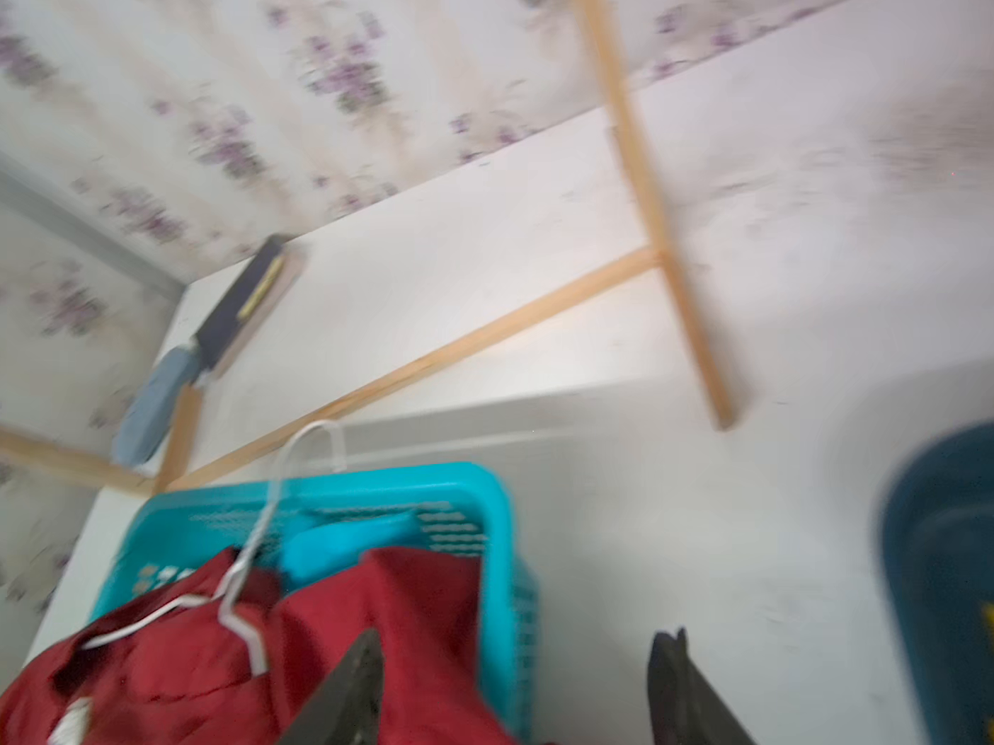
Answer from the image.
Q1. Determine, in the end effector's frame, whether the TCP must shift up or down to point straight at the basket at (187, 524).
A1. down

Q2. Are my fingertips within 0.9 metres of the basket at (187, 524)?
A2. yes

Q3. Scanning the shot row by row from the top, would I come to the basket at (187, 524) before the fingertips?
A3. yes

